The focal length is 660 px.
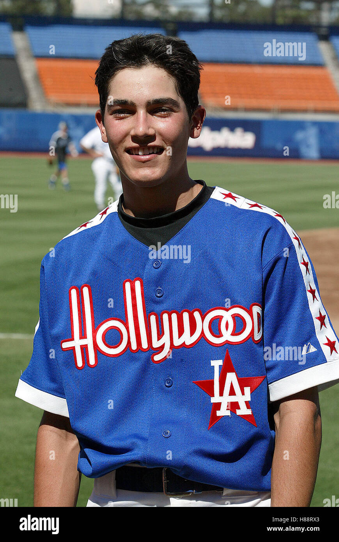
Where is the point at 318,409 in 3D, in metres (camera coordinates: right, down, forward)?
(0.42, 0.39, 1.84)

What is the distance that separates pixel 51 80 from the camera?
39.2 m

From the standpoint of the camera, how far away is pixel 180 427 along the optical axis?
182 cm

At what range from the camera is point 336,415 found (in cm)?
522

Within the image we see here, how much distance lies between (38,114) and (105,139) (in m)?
28.4

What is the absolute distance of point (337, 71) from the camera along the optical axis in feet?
133

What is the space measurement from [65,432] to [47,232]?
10508 millimetres

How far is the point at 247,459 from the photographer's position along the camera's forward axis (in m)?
1.82

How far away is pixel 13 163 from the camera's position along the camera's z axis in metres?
25.4

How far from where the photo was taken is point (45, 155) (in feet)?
95.6

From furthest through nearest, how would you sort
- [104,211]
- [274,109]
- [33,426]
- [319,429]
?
[274,109] → [33,426] → [104,211] → [319,429]

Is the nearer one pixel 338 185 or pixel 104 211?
pixel 104 211

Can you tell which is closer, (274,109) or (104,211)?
(104,211)

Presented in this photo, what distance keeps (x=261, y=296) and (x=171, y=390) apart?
36 centimetres

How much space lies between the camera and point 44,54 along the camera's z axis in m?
40.8

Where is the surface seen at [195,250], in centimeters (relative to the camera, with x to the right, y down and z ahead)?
(7, -6, 190)

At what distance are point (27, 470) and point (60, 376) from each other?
256cm

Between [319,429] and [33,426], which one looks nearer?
[319,429]

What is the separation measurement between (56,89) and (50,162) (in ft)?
62.0

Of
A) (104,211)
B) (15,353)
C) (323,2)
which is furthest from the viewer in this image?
(323,2)

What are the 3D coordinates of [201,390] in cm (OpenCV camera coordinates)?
(9, 34, 185)

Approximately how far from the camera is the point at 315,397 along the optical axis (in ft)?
5.97

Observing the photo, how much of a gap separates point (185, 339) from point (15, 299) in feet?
21.4
